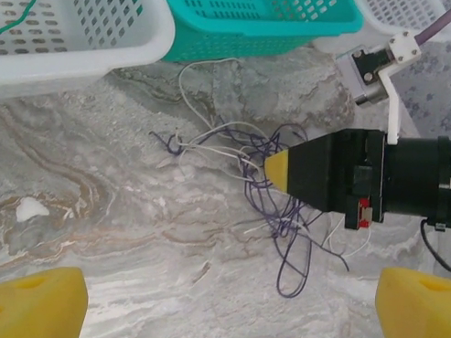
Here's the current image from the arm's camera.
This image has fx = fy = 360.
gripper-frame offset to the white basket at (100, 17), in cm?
left 11.1 cm; up 4.5 cm; forward 25.3 cm
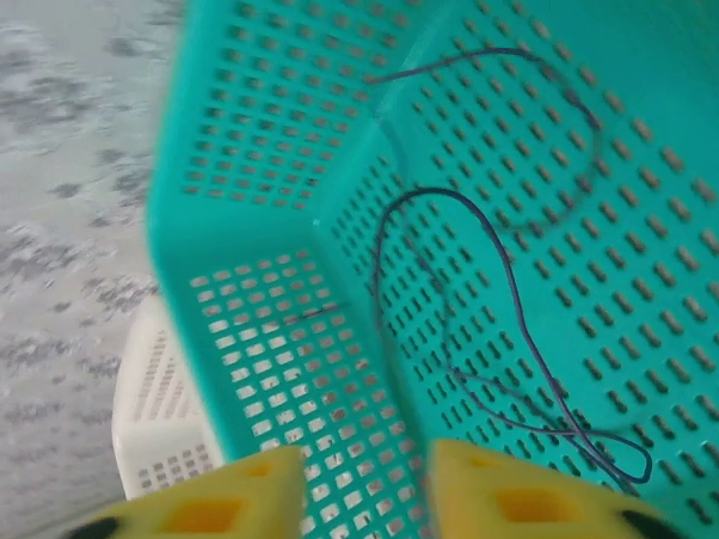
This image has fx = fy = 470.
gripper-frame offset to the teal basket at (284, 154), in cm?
left 4.5 cm; up 2.7 cm; forward 20.5 cm
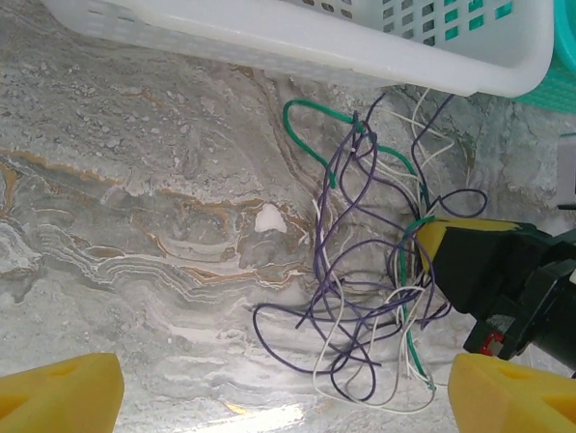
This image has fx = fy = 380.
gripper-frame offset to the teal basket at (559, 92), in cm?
right 20.6 cm; up 4.5 cm; forward 23.4 cm
